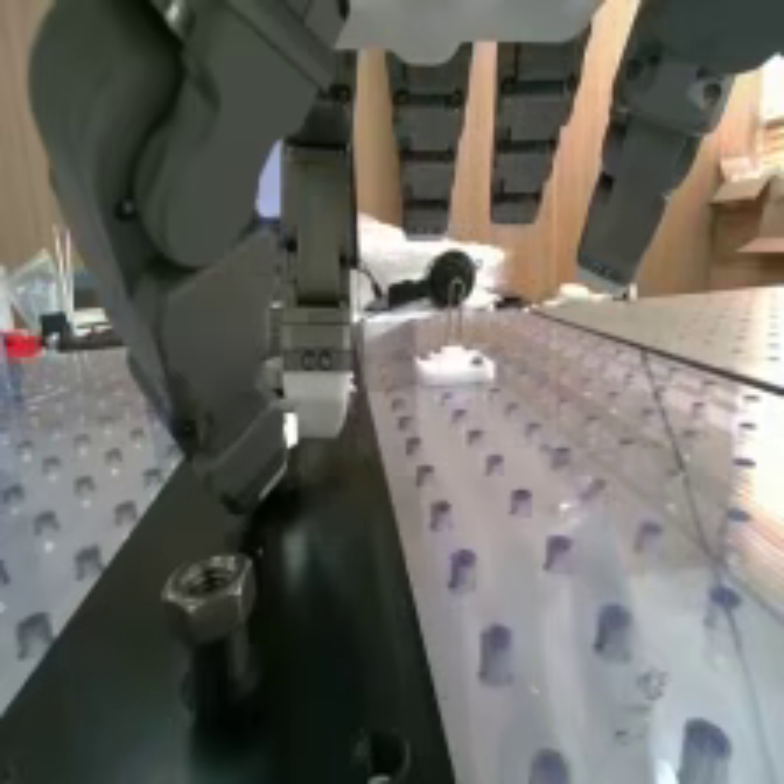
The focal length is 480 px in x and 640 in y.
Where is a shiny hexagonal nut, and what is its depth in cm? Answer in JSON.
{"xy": [208, 600], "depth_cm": 7.1}
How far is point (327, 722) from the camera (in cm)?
7.0
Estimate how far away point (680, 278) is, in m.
3.01
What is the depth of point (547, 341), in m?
0.34
